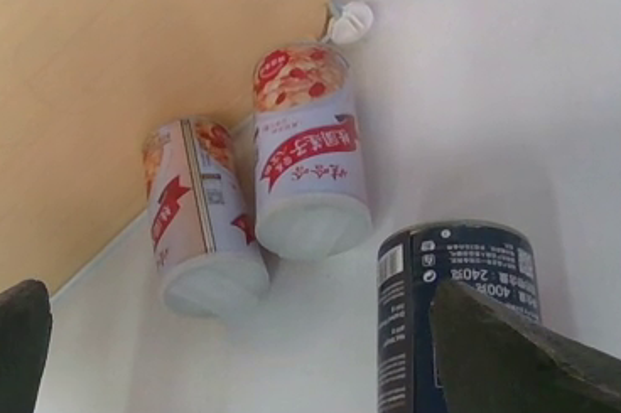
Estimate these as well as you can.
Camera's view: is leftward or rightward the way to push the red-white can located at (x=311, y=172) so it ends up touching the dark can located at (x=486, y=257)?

rightward

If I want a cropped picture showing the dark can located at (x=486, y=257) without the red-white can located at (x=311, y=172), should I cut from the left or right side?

left

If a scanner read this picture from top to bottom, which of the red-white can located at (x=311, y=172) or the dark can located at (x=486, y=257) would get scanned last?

the dark can

